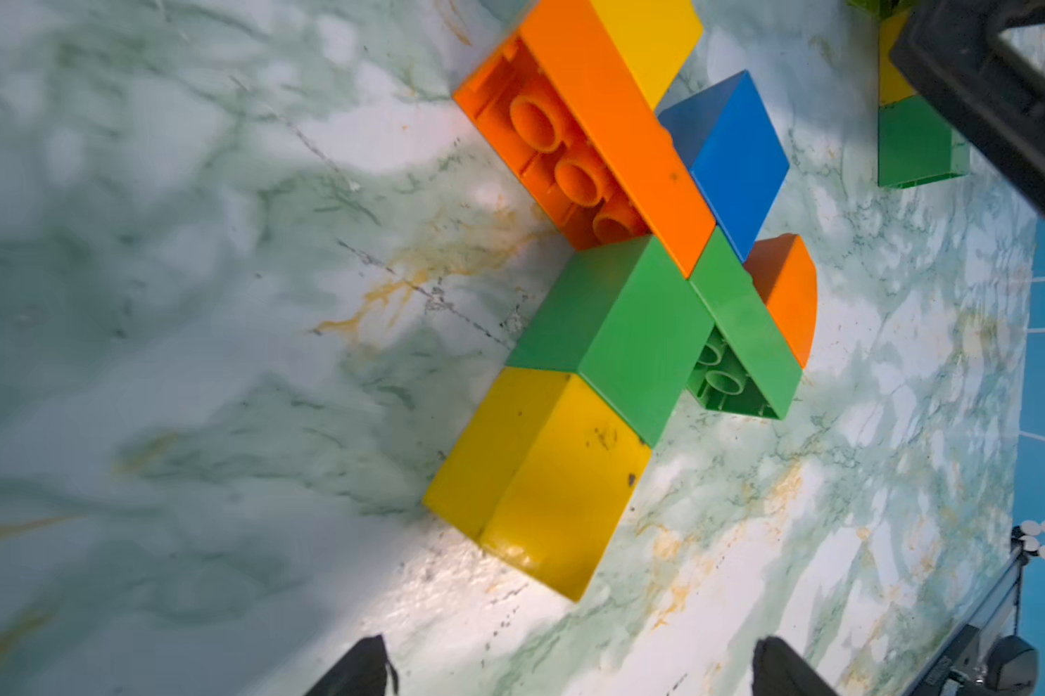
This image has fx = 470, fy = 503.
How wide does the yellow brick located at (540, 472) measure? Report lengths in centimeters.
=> approximately 4.3 cm
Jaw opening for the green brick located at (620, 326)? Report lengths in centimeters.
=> approximately 4.3 cm
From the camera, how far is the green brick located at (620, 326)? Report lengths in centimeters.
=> approximately 11.3 cm
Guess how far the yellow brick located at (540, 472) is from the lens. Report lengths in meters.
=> approximately 0.103 m
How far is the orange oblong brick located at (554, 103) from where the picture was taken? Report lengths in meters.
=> approximately 0.104 m
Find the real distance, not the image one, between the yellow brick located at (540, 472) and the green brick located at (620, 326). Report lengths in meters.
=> approximately 0.037 m
